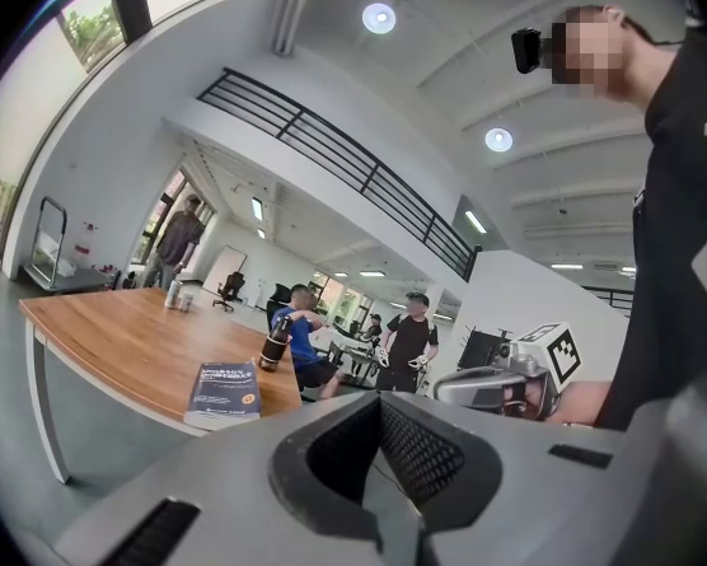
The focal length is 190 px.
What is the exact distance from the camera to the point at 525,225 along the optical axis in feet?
15.839

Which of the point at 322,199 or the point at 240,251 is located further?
the point at 240,251

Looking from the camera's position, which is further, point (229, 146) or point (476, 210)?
point (476, 210)

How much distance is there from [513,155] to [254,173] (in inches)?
225.05

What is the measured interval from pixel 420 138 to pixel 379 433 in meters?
4.810

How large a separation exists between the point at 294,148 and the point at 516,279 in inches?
172.84

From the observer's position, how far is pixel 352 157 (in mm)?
2919

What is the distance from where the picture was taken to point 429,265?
341.5 cm

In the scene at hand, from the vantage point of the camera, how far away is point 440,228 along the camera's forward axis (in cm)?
371.2

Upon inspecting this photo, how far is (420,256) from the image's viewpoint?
130.44 inches

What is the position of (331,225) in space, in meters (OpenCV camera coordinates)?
(-0.478, -1.207, 3.990)

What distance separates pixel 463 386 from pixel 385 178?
3.605 meters

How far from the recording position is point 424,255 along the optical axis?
334.5 centimetres

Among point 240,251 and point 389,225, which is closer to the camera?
point 389,225

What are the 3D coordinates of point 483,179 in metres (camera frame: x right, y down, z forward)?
(3.335, -2.788, 4.061)

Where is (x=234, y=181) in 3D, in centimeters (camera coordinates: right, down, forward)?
(-265.7, -225.9, 372.5)

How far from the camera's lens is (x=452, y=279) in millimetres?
3685

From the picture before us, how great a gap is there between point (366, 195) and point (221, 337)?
2.940 m

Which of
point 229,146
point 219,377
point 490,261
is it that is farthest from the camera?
point 490,261

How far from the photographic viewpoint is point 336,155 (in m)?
2.820

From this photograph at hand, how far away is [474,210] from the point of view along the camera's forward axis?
14.467 ft

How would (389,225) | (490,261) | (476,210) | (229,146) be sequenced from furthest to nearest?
(476,210)
(490,261)
(389,225)
(229,146)

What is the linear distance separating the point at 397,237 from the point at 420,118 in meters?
2.845
